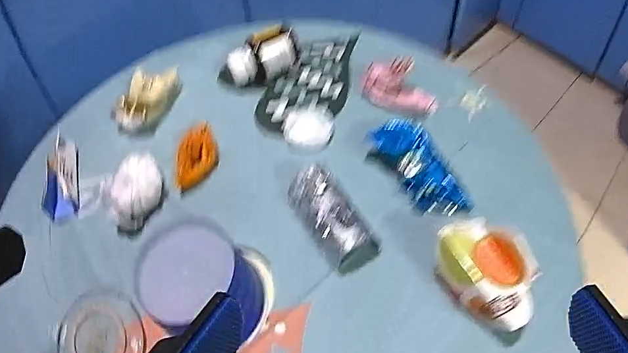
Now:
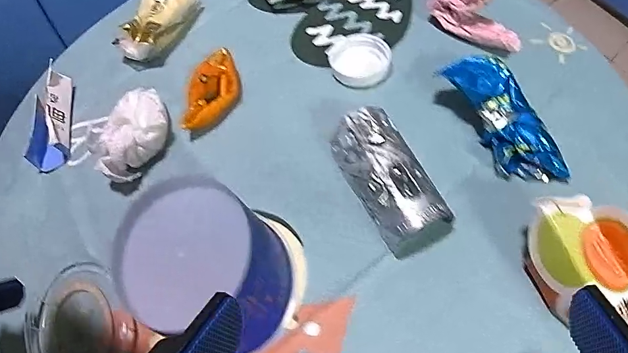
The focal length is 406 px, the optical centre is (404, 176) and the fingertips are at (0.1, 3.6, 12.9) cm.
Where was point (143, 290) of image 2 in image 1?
[158, 302]
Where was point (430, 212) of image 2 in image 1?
[359, 238]
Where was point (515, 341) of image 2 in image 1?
[432, 331]
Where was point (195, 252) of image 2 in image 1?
[196, 272]
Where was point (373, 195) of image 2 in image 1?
[319, 229]
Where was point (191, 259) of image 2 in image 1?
[194, 278]
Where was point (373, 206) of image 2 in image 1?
[320, 237]
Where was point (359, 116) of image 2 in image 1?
[309, 171]
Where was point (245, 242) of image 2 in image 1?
[231, 267]
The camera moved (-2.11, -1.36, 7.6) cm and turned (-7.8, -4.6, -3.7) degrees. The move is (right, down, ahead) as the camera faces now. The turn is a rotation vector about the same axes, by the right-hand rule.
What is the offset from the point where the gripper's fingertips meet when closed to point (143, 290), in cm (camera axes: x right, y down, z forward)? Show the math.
Same point in image 1: (158, 302)
Lens distortion: noticeable, but triangulation still works here
With the camera's turn undone = (158, 302) rotated by (7.8, 4.6, 3.7) degrees = (202, 226)
Shift in y = 226 − 290 = -64 px
Pixels from centre = 226 − 176 = 50 px
Depth = (focal length × move down − pixels from centre × move ahead) ÷ shift = (406 × (-1.36) − 50 × 7.6) ÷ (-64) = (-552.16 − 380) ÷ (-64) = -932.16 ÷ (-64) = 14.6 cm
Right of the camera ≈ -11.5 cm
Down from the camera ≈ 5.0 cm
From the fingertips = (right, down, depth) − fingertips = (-11.5, 5.0, 14.6) − (0.1, 3.6, 12.9) = (-11.6, 1.4, 1.7) cm
Between the fingers? no
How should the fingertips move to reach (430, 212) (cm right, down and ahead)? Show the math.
Same point in image 1: (359, 238)
Lens distortion: small
With the camera's turn undone = (359, 238) rotated by (7.8, 4.6, 3.7) degrees = (390, 180)
Shift in x = 390 − 430 = -40 px
Pixels from centre = 390 − 404 = -14 px
Depth = (focal length × move right − pixels from centre × move ahead) ÷ shift = (406 × (-2.11) − (-14) × 7.6) ÷ (-40) = (-856.66 − (-106.4)) ÷ (-40) = -750.26 ÷ (-40) = 18.8 cm
Right of the camera = (x − centre x) × depth ÷ focal length = (430 − 404) × 18.8 ÷ 406 = 1.2 cm
Down from the camera = (y − centre y) × depth ÷ focal length = (212 − 176) × 18.8 ÷ 406 = 1.7 cm
From the fingertips = (right, down, depth) − fingertips = (1.2, 1.7, 18.8) − (0.1, 3.6, 12.9) = (1.1, -1.9, 5.9) cm
Between the fingers? no
